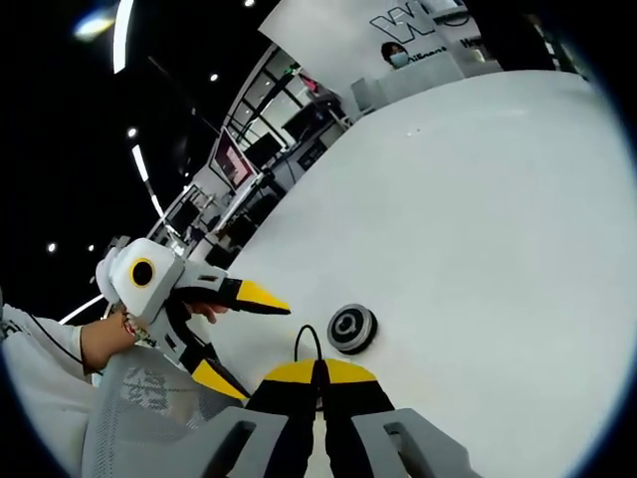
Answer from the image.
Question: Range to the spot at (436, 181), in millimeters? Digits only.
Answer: 234

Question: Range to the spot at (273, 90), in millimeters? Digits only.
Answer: 2848

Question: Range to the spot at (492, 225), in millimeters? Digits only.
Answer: 144

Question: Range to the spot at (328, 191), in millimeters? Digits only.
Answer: 455

